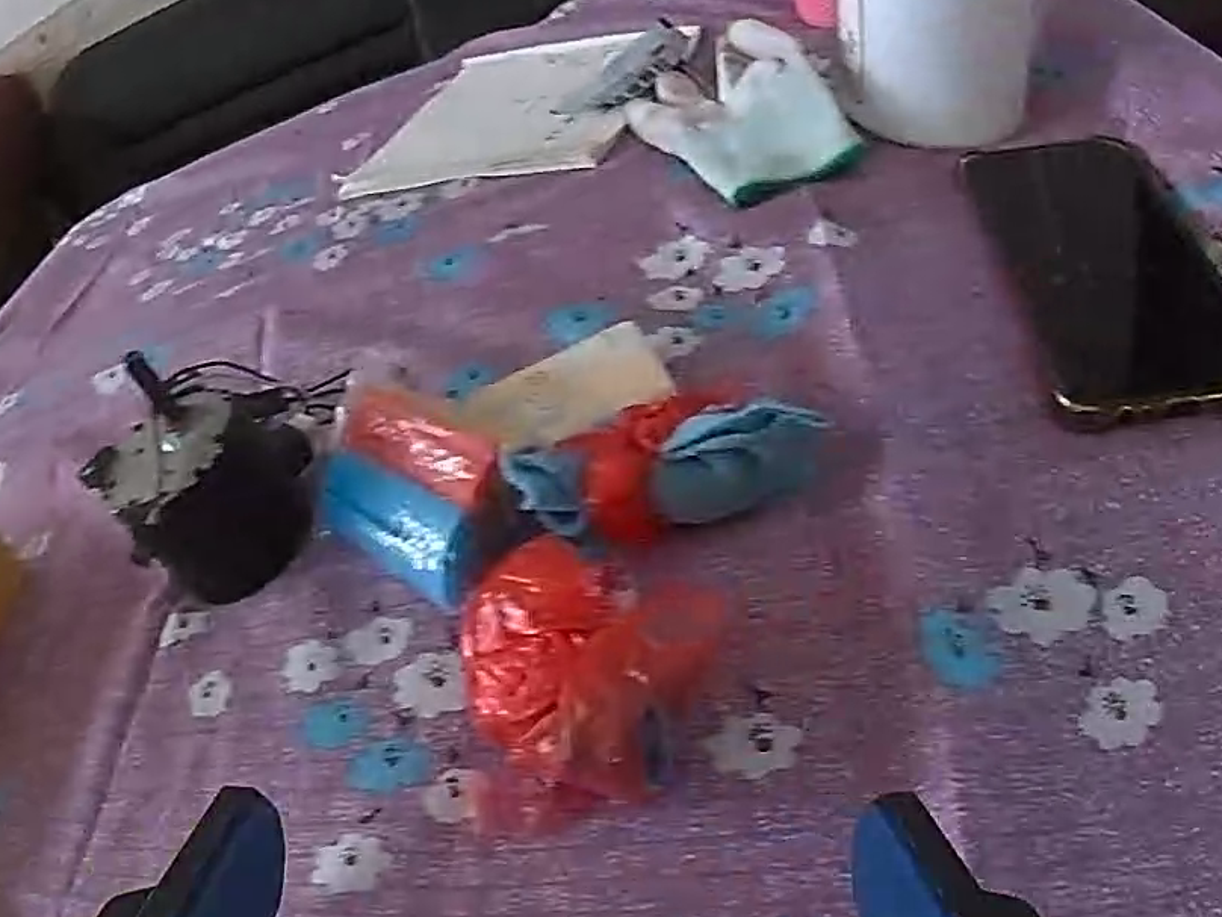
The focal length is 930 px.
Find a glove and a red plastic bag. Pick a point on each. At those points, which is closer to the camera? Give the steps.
Glove: at (776, 133), depth ≈ 35.6 cm
Red plastic bag: at (583, 672), depth ≈ 20.2 cm
Compare the depths: 20.2 < 35.6
Closer to the camera: red plastic bag
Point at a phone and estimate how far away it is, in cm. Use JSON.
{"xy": [1147, 330], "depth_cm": 24.1}
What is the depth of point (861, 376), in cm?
27.3
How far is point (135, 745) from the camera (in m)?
0.282
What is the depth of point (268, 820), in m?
0.108
